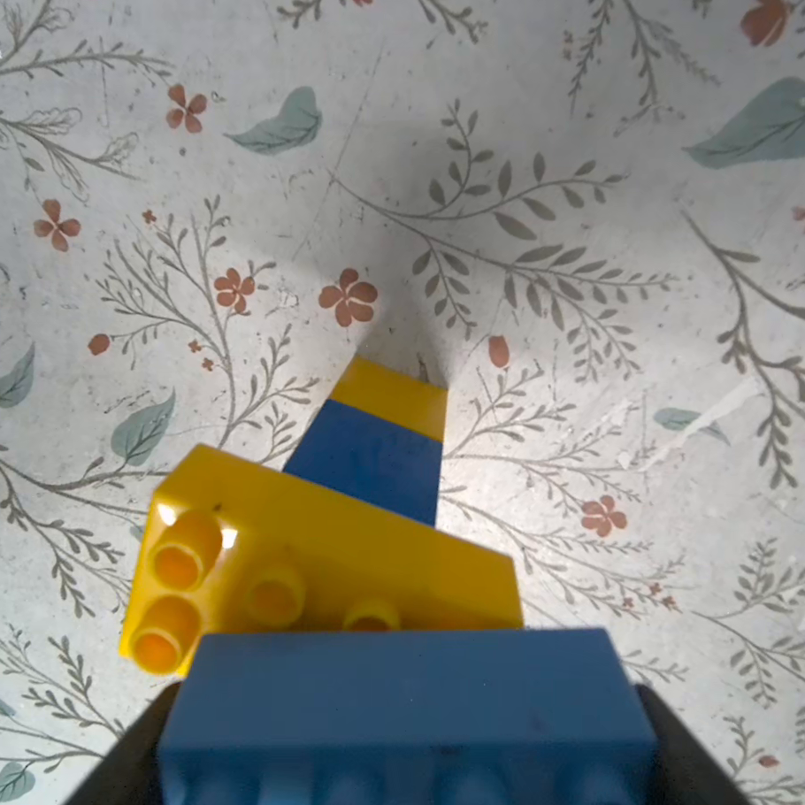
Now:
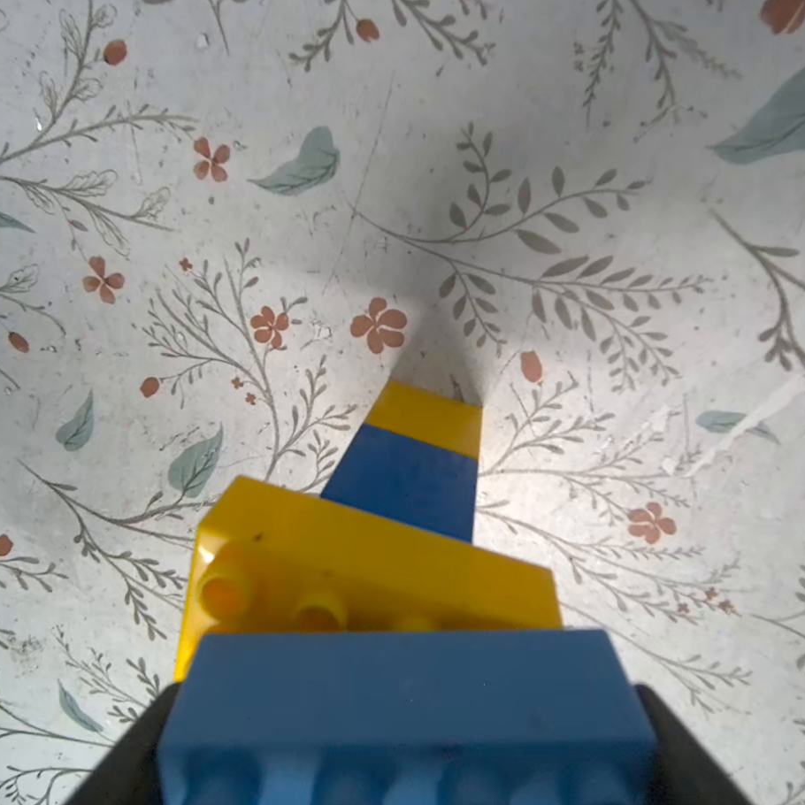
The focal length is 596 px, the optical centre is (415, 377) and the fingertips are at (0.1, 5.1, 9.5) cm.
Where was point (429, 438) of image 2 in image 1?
[394, 417]
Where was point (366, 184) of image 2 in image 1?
[347, 151]
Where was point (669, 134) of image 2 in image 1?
[648, 131]
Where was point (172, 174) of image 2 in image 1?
[142, 120]
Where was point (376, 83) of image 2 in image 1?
[365, 48]
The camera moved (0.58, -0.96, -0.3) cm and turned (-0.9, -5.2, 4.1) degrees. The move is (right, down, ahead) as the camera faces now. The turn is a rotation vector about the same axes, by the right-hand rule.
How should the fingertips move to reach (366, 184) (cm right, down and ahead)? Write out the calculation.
Match in image 1: (347, 151)
Lens distortion: small
Corrected for the turn = (347, 151) rotated by (0.9, 5.2, -4.1) degrees = (385, 145)
Parallax in y = 145 - 184 = -39 px
Pixels from centre = 145 - 377 = -232 px
Depth = (focal length · move down - pixels from centre · move ahead) / parallax = (596 · (-0.96) - (-232) · (-0.3)) / (-39) = (-572.16 - 69.6) / (-39) = -641.76 / (-39) = 16.5 cm
Right of the camera ≈ -1.4 cm
Down from the camera ≈ -5.0 cm
From the fingertips = (right, down, depth) - fingertips = (-1.4, -5.0, 16.5) - (0.1, 5.1, 9.5) = (-1.5, -10.1, 7.0) cm
Between the fingers? no
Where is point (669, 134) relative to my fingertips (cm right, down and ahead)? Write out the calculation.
Match in image 1: (648, 131)
Lens distortion: small
Corrected for the turn = (648, 131) rotated by (0.9, 5.2, -4.1) degrees = (695, 91)
Parallax in y = 91 - 134 = -43 px
Pixels from centre = 91 - 377 = -286 px
Depth = (focal length · move down - pixels from centre · move ahead) / parallax = (596 · (-0.96) - (-286) · (-0.3)) / (-43) = (-572.16 - 85.8) / (-43) = -657.96 / (-43) = 15.3 cm
Right of the camera ≈ 6.5 cm
Down from the camera ≈ -5.8 cm
From the fingertips = (right, down, depth) - fingertips = (6.5, -5.8, 15.3) - (0.1, 5.1, 9.5) = (6.4, -10.9, 5.8) cm
Between the fingers? no
